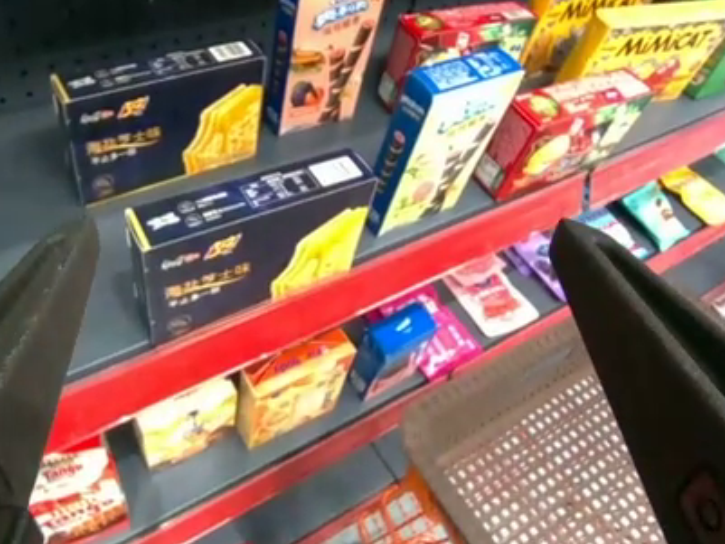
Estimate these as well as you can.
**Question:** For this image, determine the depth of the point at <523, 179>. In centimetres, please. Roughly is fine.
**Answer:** approx. 56 cm

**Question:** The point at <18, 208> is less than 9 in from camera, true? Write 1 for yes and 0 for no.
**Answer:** 0

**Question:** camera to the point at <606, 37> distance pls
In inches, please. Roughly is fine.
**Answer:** approx. 24 in

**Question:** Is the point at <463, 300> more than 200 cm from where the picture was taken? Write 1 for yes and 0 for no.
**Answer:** 0

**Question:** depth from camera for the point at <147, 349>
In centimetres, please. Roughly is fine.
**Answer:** approx. 41 cm

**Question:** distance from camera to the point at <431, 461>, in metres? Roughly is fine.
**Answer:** approx. 0.48 m

